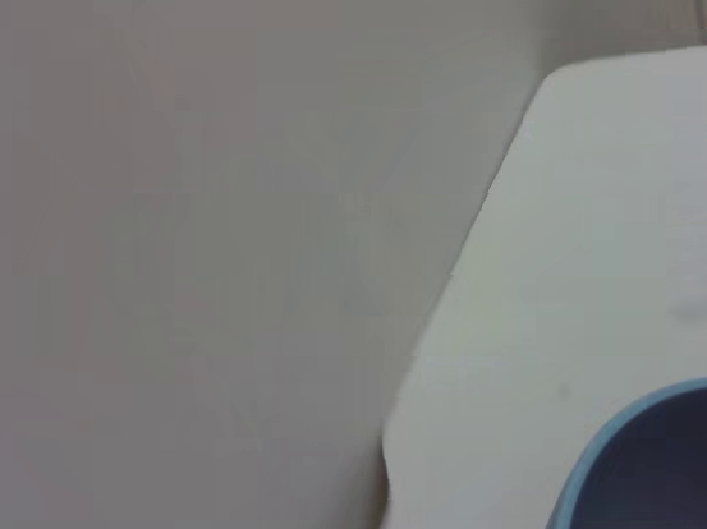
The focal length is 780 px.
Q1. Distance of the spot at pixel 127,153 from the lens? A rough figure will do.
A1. 30 cm

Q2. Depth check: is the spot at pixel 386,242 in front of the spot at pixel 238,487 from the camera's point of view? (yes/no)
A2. no

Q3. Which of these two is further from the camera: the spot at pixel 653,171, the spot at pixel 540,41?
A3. the spot at pixel 540,41

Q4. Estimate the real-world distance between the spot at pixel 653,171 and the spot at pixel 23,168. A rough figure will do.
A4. 41 cm

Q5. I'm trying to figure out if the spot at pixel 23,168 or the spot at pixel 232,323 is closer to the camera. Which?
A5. the spot at pixel 23,168

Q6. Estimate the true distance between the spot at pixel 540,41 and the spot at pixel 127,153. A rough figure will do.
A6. 45 cm

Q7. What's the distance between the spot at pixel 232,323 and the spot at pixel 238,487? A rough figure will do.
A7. 8 cm

